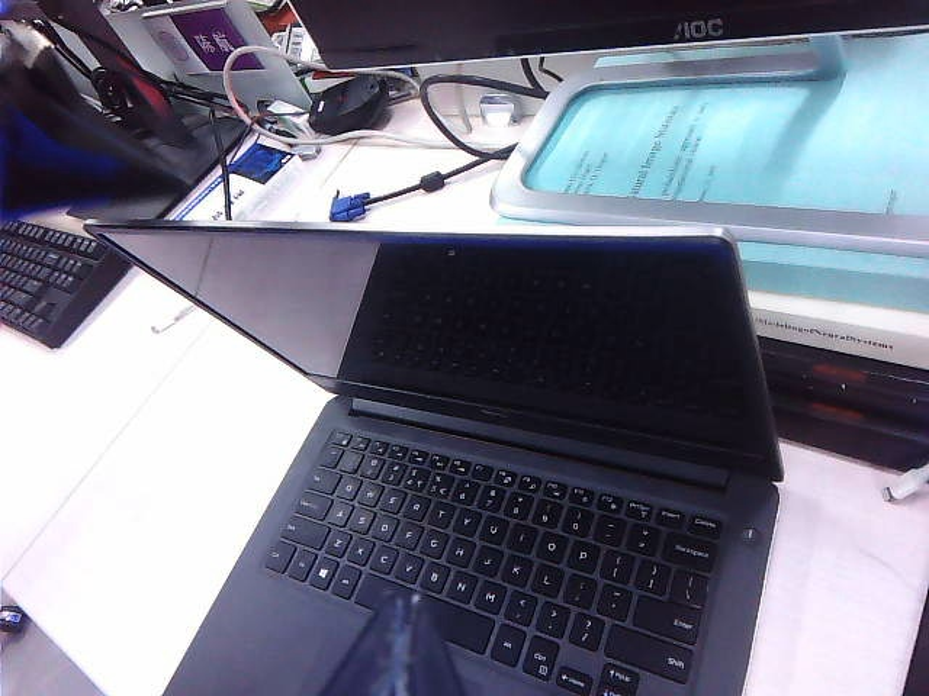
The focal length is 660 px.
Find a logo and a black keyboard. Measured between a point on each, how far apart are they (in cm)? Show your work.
Logo: at (701, 28), depth ≈ 31.5 cm
Black keyboard: at (55, 274), depth ≈ 77.8 cm
Difference across the image ≈ 60.1 cm
Depth difference = 77.8 - 31.5 = 46.3 cm
Total distance = √(difference across the image² + depth difference²) = √(60.1² + 46.3²) = 75.9 cm
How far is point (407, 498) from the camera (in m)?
0.433
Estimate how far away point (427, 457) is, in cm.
44.5
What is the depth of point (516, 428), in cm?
42.6
